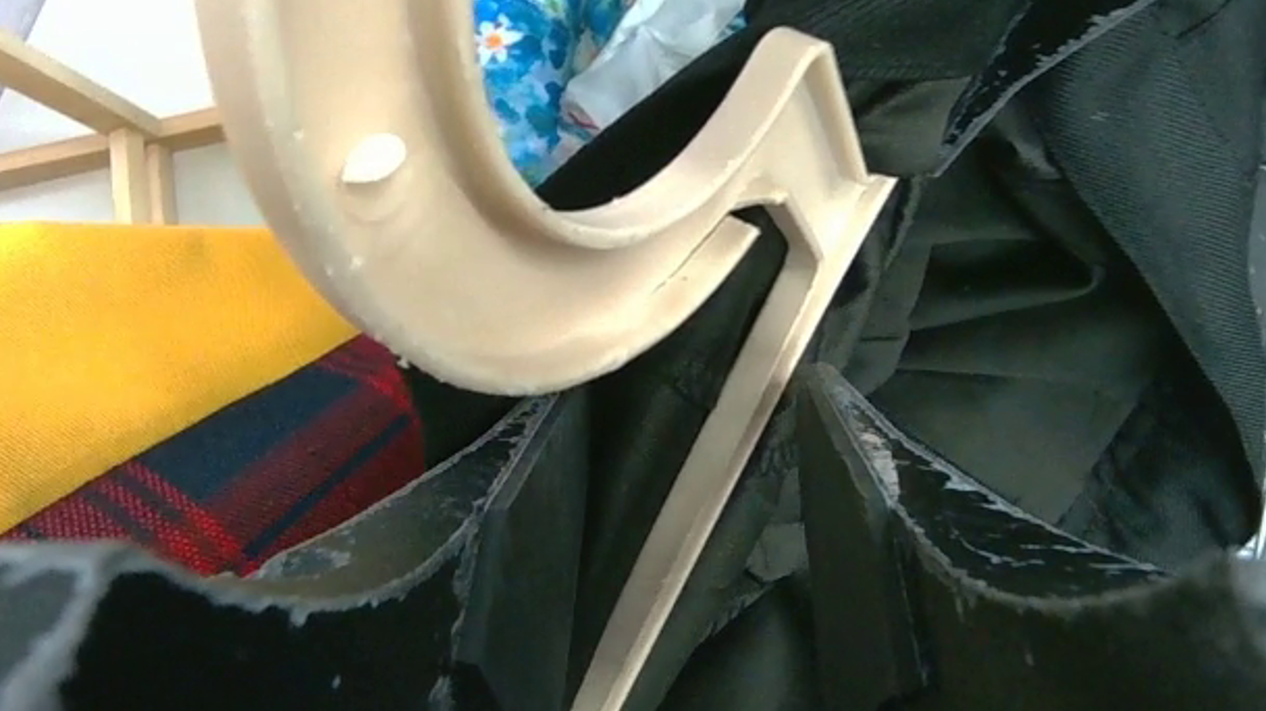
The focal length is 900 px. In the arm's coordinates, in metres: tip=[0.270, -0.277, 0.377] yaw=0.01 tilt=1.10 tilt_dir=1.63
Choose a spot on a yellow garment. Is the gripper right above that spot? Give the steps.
Yellow garment: at (25, 346)
Going straight down, the gripper lands at: (693, 377)
Offset right in the image ≈ -0.109 m
Offset up in the image ≈ 0.005 m
Image right, in the arm's axes = (cos(yaw), sin(yaw)) = (cos(0.01), sin(0.01)) = (1.000, 0.010)
Image up, in the arm's axes = (-sin(yaw), cos(yaw)) = (-0.010, 1.000)
Move = offset right × image right + offset up × image up = -0.109 × (1.000, 0.010) + 0.005 × (-0.010, 1.000) = (-0.109, 0.004) m
Target = tip + move = (0.270, -0.277) + (-0.109, 0.004) = (0.161, -0.273) m
Distance to move = √((-0.109)² + 0.004²) = 0.109 m
Lined up (within 0.02 m)? 0.109 ≥ 0.02, so no
